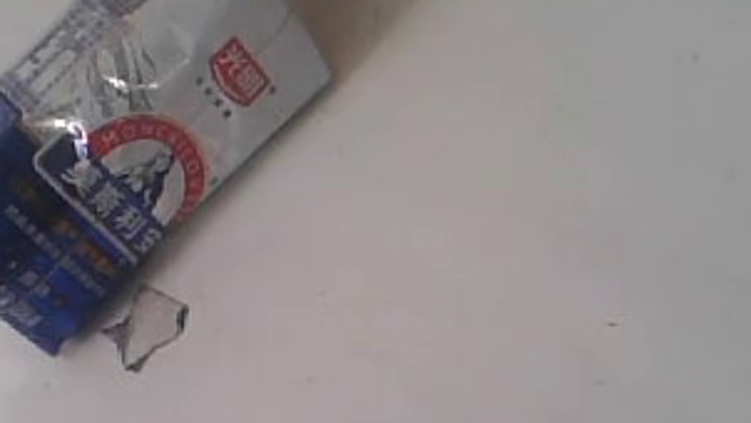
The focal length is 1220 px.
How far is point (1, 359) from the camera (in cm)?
30.9
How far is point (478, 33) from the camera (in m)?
0.280
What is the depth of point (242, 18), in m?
0.268
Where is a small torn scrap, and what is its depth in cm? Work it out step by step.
Position in the image: (157, 322)
Edges: (119, 354), (174, 299)
Size in pixels = √((174 − 119)² + (354 − 299)²) = 78 px
Physical size ≈ 1.8 cm
Distance = focal length × physical size ÷ size in pixels = 1220 × 1.8 ÷ 78 = 28.2 cm
